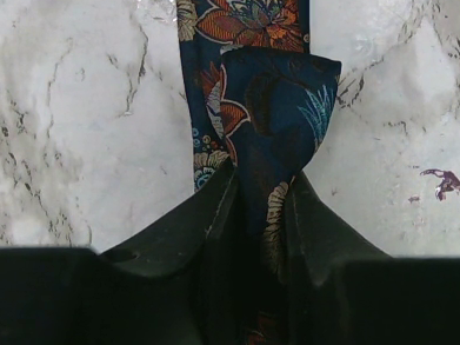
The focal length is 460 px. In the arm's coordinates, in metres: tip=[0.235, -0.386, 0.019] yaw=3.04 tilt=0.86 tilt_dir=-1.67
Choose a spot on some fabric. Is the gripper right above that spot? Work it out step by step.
Fabric: at (260, 94)
Spot straight below the gripper: (263, 175)
Error right in the image ≈ 0.000 m
Error up in the image ≈ 0.025 m
Image right, in the arm's axes = (cos(yaw), sin(yaw)) = (cos(3.04), sin(3.04)) = (-0.995, 0.101)
Image up, in the arm's axes = (-sin(yaw), cos(yaw)) = (-0.101, -0.995)
Move = error right · image right + error up · image up = 0.000 · (-0.995, 0.101) + 0.025 · (-0.101, -0.995) = (-0.003, -0.025) m
Target = tip + move = (0.235, -0.386) + (-0.003, -0.025) = (0.232, -0.411) m
Distance to move = √((-0.003)² + (-0.025)²) = 0.025 m
Lined up (within 0.02 m)? 0.025 ≥ 0.02, so no
